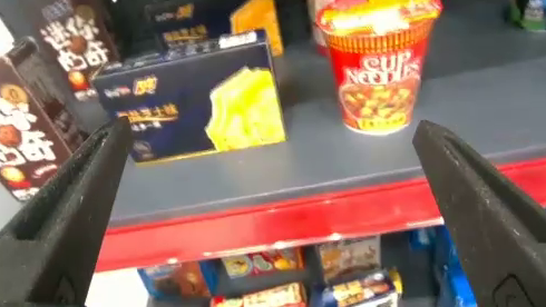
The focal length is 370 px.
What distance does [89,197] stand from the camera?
0.09m

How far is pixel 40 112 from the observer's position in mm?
298

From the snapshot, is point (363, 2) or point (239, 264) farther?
point (239, 264)

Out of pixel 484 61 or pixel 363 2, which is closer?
pixel 363 2

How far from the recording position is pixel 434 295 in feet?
2.01

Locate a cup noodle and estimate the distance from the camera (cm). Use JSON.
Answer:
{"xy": [377, 59], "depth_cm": 28.5}

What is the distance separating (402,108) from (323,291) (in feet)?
0.94

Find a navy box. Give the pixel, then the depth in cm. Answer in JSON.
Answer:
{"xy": [194, 102], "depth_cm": 32.3}

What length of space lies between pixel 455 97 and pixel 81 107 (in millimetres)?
450

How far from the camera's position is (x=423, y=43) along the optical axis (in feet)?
0.94

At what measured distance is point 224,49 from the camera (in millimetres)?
295

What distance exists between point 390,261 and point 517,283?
62.6 centimetres

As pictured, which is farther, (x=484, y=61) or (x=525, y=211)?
(x=484, y=61)

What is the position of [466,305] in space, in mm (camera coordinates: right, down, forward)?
(251, 198, 504)

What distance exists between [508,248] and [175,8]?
0.45 meters

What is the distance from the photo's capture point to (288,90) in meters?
0.43

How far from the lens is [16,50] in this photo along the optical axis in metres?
0.28

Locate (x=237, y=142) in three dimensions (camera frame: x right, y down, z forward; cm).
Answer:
(-3.4, -1.0, 35.5)

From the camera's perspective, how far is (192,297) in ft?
2.20
